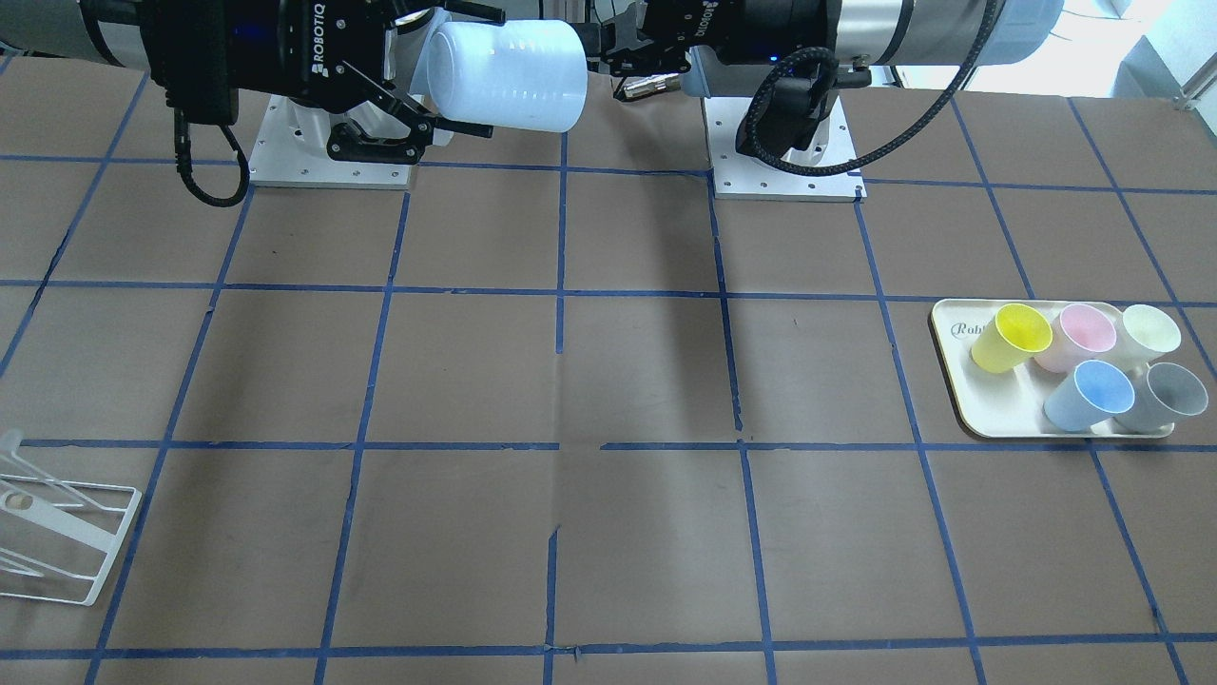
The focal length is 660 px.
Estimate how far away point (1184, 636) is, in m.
0.770
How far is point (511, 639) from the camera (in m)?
0.736
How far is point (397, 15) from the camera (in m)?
0.399
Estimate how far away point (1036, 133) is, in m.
1.187
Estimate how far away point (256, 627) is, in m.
0.732
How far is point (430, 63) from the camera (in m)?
0.430
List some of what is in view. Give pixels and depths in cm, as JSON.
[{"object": "grey plastic cup", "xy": [1165, 397], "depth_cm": 86.6}, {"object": "white wire cup rack", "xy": [58, 540], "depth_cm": 76.0}, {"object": "cream serving tray", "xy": [1011, 403], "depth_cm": 90.7}, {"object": "cream white plastic cup", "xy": [1144, 334], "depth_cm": 92.0}, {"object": "yellow plastic cup", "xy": [1015, 332], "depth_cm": 92.0}, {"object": "blue plastic cup on tray", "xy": [1093, 391], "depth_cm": 87.1}]
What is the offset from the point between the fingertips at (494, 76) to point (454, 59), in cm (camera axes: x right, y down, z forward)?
-1.8, 0.4, -3.5
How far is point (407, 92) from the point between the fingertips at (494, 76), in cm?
5.8
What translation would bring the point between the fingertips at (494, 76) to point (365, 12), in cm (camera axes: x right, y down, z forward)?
-7.1, -2.2, -3.9
